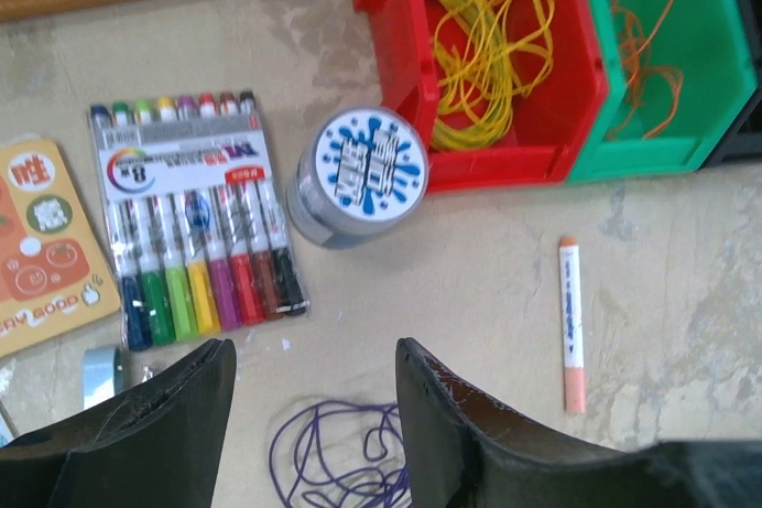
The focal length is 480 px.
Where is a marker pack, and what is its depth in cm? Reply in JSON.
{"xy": [209, 283], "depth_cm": 26.6}
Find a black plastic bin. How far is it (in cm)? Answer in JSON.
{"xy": [761, 138], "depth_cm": 35.6}
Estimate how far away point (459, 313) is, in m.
0.318
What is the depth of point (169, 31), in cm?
29.1
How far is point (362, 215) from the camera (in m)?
0.234
